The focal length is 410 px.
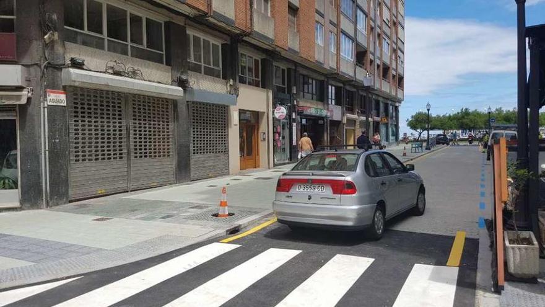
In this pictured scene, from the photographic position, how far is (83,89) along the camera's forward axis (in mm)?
11352

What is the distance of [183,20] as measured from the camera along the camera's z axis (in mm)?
14922

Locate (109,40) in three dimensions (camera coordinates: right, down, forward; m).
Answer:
(-4.88, -3.40, 12.41)

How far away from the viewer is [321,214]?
6.51 metres

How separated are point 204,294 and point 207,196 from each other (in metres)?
7.27

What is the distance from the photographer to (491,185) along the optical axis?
14.2 metres

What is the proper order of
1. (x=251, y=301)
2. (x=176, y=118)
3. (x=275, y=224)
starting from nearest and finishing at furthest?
(x=251, y=301)
(x=275, y=224)
(x=176, y=118)

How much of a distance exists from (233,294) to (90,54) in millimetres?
9307

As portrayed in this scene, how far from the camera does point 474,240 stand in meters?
6.91

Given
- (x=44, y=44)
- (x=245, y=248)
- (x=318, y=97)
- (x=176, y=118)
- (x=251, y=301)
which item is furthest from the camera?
(x=318, y=97)

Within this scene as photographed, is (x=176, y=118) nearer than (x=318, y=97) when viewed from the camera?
Yes

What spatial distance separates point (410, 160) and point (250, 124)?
12.2 metres

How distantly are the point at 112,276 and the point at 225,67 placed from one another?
13.7m

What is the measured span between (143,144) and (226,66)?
6.07 m

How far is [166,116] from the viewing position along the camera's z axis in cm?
1447

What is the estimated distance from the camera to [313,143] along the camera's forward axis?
2883 centimetres

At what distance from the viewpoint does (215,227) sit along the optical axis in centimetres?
788

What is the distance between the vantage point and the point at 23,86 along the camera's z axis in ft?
32.4

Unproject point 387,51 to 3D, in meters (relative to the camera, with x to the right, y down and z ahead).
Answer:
(12.47, -11.03, 44.91)

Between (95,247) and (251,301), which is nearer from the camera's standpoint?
(251,301)

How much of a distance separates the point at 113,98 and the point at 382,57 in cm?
3500

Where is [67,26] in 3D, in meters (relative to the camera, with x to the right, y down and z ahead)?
(-5.48, -3.40, 11.06)
